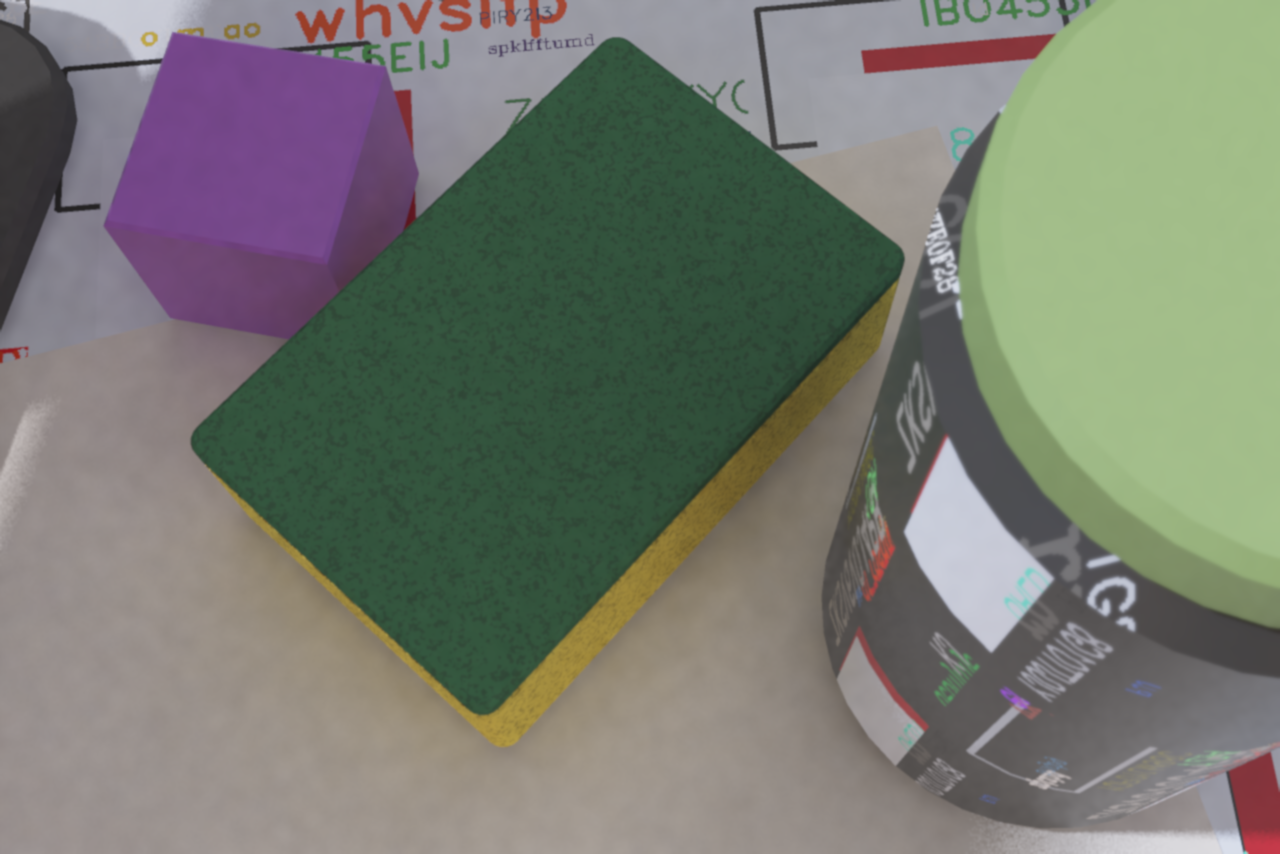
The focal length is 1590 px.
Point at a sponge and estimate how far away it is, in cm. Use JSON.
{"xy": [555, 383], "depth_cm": 27.4}
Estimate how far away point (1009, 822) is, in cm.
27.7
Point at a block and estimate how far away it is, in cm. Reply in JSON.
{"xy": [260, 182], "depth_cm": 28.6}
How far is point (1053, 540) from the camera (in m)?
0.162
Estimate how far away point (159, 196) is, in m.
0.286
